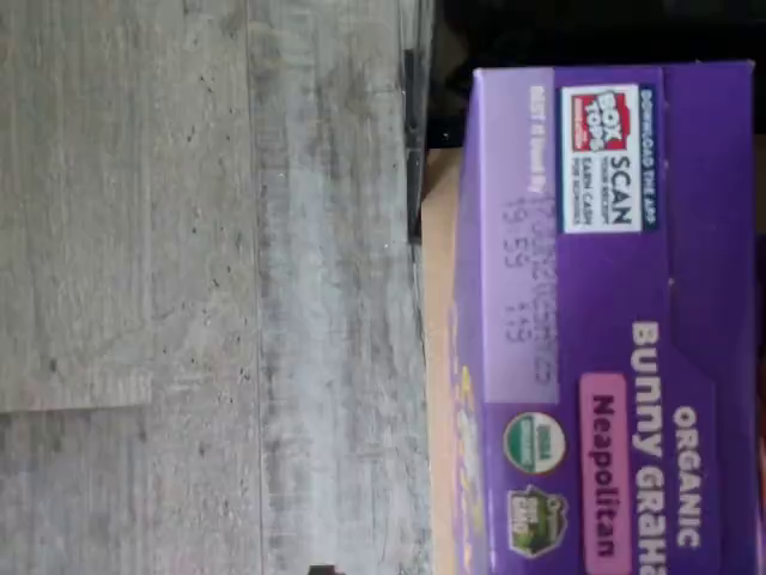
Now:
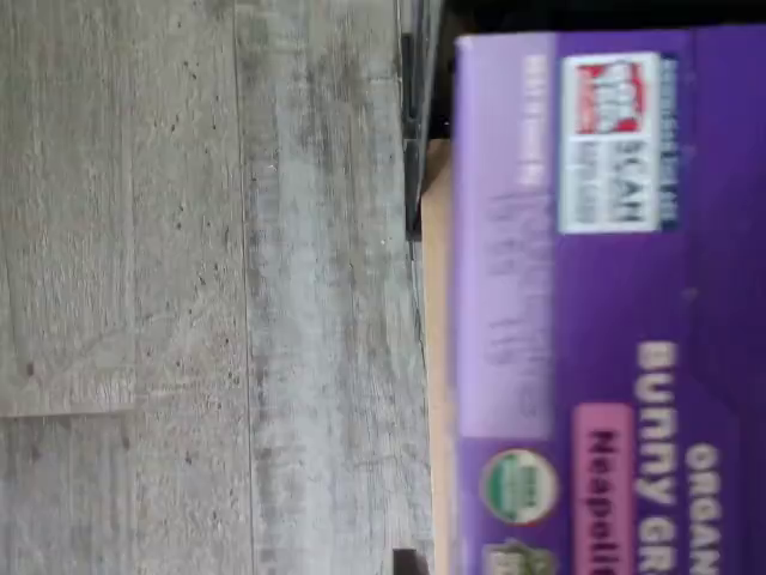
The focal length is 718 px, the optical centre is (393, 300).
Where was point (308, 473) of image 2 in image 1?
[314, 464]
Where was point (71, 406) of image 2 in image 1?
[91, 400]
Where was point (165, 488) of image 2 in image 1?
[180, 478]
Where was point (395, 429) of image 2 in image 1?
[397, 423]
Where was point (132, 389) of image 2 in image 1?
[149, 385]
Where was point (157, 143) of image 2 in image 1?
[174, 153]
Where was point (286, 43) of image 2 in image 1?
[296, 59]
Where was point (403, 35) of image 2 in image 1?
[406, 51]
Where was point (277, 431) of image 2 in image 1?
[285, 424]
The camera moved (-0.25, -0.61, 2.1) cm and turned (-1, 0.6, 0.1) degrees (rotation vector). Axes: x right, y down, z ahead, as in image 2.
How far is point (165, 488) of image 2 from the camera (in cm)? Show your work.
Same point in image 1: (180, 478)
Lens distortion: small
Without the rotation = (180, 478) rotated by (1, -0.6, -0.1) degrees = (173, 466)
Disparity in y = 466 − 488 = -22 px
Pixels from centre = 466 − 300 = 166 px
Depth = (focal length × move down − pixels from centre × move ahead) / disparity = (718 × (-0.61) − 166 × 2.1) / (-22) = (-437.98 − 348.6) / (-22) = -786.58 / (-22) = 35.8 cm
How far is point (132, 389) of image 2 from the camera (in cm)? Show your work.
Same point in image 1: (149, 385)
Lens distortion: small
Without the rotation = (149, 385) rotated by (1, -0.6, -0.1) degrees = (141, 373)
Disparity in y = 373 − 389 = -16 px
Pixels from centre = 373 − 300 = 73 px
Depth = (focal length × move down − pixels from centre × move ahead) / disparity = (718 × (-0.61) − 73 × 2.1) / (-16) = (-437.98 − 153.3) / (-16) = -591.28 / (-16) = 37.0 cm
